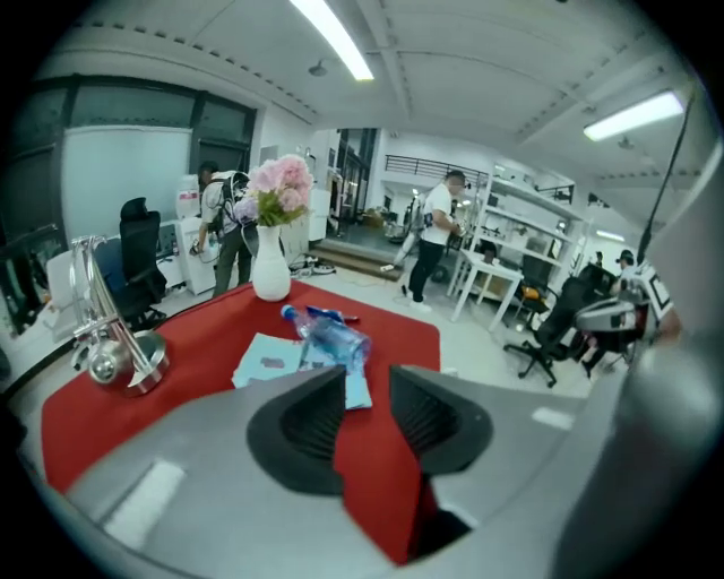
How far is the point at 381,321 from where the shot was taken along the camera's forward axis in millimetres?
435

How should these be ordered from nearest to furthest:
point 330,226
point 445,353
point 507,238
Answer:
1. point 445,353
2. point 507,238
3. point 330,226

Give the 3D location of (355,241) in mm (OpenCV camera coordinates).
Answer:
(-170, -915, 3711)

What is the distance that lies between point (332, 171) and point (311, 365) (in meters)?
4.205

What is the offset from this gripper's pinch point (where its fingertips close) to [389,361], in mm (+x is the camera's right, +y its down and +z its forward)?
(44, 104, 210)

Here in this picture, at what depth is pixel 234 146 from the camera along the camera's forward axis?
5.703ft

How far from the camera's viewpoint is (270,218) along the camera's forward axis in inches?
12.90

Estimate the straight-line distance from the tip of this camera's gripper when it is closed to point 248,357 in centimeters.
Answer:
24.5

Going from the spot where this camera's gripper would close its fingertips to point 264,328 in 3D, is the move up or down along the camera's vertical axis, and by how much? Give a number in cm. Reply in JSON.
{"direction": "down", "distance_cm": 5.0}

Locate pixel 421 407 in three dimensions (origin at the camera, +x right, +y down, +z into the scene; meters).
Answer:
(0.030, 0.066, 0.075)

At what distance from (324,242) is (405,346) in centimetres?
333.7

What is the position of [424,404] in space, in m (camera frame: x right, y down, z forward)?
(0.031, 0.062, 0.074)

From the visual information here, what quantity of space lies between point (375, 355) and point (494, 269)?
1783mm

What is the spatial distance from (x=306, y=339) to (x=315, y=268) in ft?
7.350

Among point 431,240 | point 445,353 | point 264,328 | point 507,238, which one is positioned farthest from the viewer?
point 507,238

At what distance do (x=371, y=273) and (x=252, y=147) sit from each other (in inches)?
110.33

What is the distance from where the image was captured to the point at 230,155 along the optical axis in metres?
1.773

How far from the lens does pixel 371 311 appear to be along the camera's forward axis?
0.473 m

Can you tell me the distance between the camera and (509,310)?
2290 mm

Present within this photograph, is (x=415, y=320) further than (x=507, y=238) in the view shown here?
No

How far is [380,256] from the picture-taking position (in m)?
3.108

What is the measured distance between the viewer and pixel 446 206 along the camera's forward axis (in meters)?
1.542

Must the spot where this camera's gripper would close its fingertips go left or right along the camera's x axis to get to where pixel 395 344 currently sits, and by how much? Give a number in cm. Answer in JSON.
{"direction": "right", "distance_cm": 6.3}

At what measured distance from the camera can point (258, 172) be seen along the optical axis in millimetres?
244

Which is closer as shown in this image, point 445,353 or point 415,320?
point 415,320

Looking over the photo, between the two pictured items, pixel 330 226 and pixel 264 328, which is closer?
pixel 264 328

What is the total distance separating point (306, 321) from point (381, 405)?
20.2 cm
